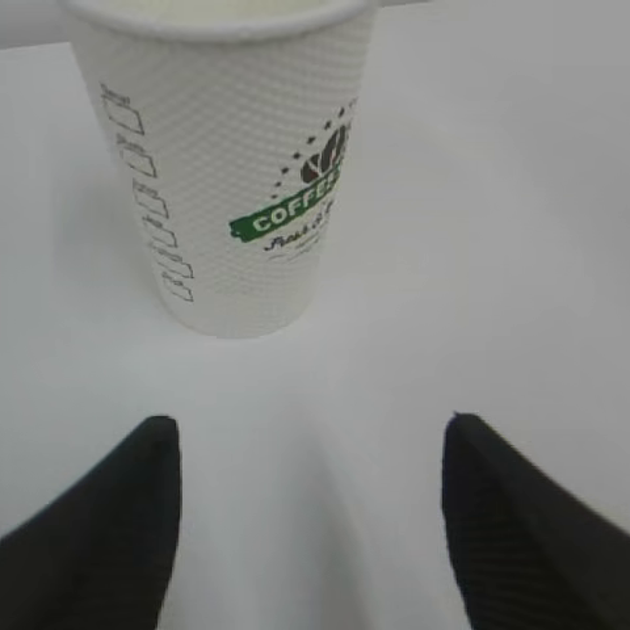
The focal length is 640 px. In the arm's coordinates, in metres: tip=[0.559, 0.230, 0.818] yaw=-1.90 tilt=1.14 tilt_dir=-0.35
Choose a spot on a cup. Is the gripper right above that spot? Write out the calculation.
Cup: at (229, 172)
Spot straight below the gripper: (295, 595)
Gap right in the picture: about -0.020 m
Gap up in the picture: about 0.069 m
Picture right, in the arm's axes = (cos(yaw), sin(yaw)) = (cos(-1.90), sin(-1.90)) = (-0.323, -0.946)
Picture up, in the arm's axes = (-sin(yaw), cos(yaw)) = (0.946, -0.323)
Move = gap right * picture right + gap up * picture up = -0.020 * (-0.323, -0.946) + 0.069 * (0.946, -0.323) = (0.072, -0.003) m
Target = tip + move = (0.559, 0.230) + (0.072, -0.003) = (0.631, 0.227) m
Distance to move = sqrt(0.072^2 + (-0.003)^2) = 0.072 m
Lined up (within 0.02 m)? 0.072 >= 0.02, so no
